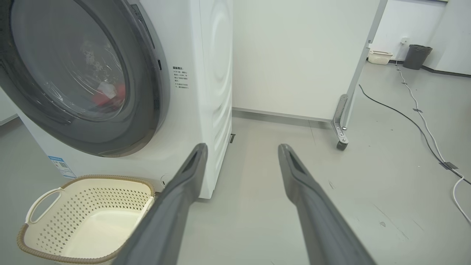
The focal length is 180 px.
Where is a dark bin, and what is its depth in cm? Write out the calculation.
Location: (419, 52)
Edges: (407, 53), (425, 59)
Span in the image = √((425 − 407)² + (59 − 53)²) = 19 px
Physical span ≈ 23.7 cm
Depth = focal length × physical span / span in the image = 180 × 23.7 / 19 = 224.5 cm
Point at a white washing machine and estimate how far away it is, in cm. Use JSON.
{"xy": [149, 80], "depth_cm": 34.9}
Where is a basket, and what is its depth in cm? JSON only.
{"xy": [79, 233], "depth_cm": 51.4}
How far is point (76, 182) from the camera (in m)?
0.510
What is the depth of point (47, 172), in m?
0.697
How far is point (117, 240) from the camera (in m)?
0.501
